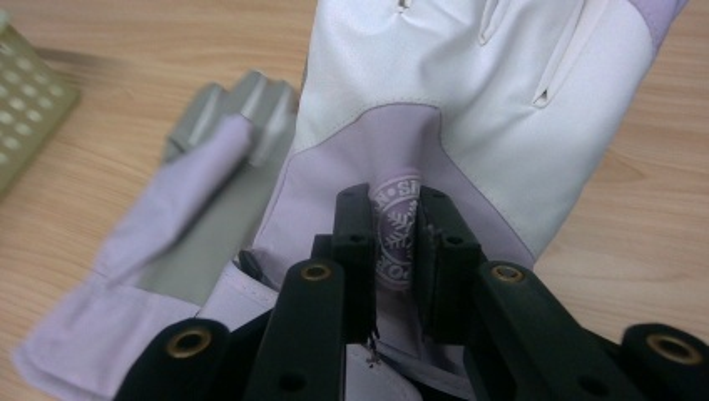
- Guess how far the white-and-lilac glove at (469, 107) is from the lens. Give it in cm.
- 10.3 cm
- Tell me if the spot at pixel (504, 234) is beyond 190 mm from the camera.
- Nope
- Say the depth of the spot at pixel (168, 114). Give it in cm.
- 32.5 cm
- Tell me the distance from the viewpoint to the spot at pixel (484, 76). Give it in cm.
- 10.1 cm
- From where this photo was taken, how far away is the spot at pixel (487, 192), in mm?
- 108 mm
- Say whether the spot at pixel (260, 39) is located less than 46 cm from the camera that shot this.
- Yep
